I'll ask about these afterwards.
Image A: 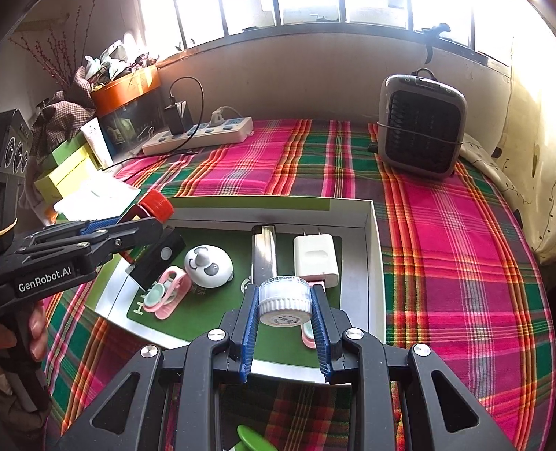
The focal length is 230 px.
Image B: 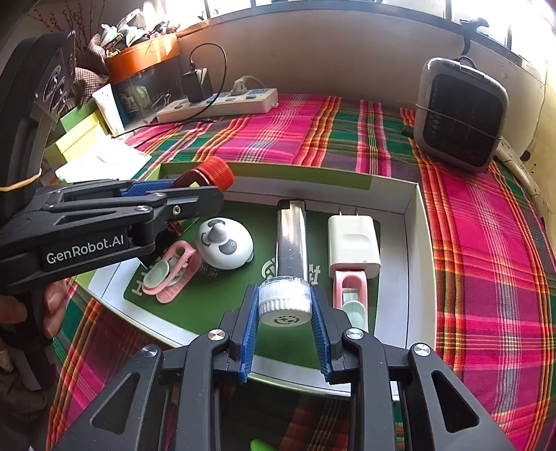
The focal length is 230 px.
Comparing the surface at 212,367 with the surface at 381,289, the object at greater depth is the surface at 381,289.
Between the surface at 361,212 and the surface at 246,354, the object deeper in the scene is the surface at 361,212.
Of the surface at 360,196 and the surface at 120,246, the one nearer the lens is the surface at 120,246.
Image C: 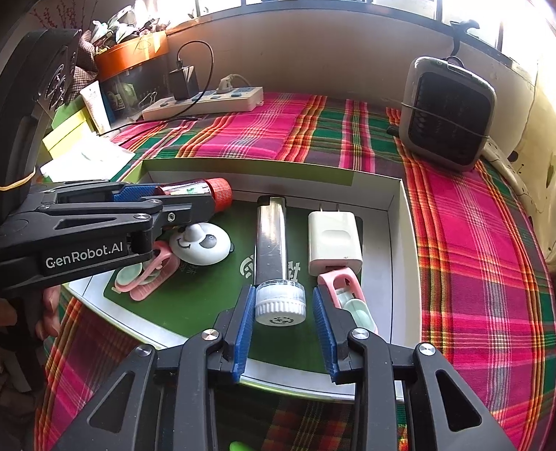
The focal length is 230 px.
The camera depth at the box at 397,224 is 5.8 inches.
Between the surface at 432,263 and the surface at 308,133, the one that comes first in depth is the surface at 432,263.
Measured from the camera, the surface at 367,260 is 5.8 inches away.
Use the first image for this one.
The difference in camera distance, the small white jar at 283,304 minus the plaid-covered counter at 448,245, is -3.2 inches.
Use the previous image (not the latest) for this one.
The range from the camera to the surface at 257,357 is 4.6 inches.
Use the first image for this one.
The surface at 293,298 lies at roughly 4.0 inches from the camera.
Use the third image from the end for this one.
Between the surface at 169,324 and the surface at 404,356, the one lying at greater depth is the surface at 169,324.
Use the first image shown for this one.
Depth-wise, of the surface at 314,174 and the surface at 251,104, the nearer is the surface at 314,174.
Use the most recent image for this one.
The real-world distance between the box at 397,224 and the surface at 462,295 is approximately 3.1 inches.
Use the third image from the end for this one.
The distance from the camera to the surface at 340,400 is 4.3 inches.
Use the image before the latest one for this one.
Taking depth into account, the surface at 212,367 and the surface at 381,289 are 4.6 inches apart.
